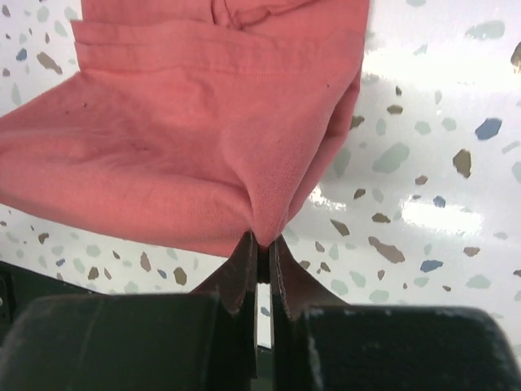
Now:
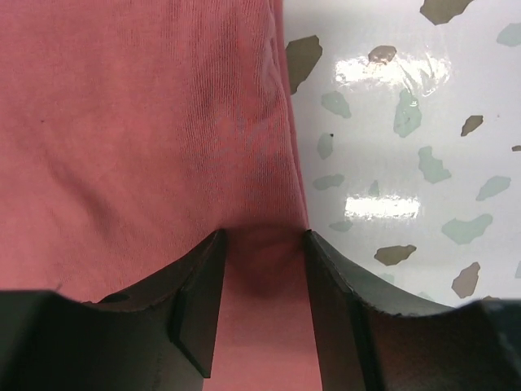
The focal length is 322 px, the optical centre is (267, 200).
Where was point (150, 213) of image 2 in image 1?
out of view
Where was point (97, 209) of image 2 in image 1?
out of view
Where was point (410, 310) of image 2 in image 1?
on the gripper
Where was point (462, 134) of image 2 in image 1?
out of view
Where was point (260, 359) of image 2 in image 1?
out of view
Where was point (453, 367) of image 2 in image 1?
on the gripper
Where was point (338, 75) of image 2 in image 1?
out of view
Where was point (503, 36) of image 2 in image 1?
out of view
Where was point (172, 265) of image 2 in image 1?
on the gripper
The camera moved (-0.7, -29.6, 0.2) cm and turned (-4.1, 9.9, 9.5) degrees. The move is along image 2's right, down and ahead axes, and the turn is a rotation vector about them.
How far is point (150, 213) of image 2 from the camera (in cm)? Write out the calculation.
In image 1: out of view, so can't triangulate
Estimated depth ~ 14.5 cm
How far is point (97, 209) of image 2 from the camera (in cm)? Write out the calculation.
In image 1: out of view, so can't triangulate
Estimated depth ~ 14.6 cm
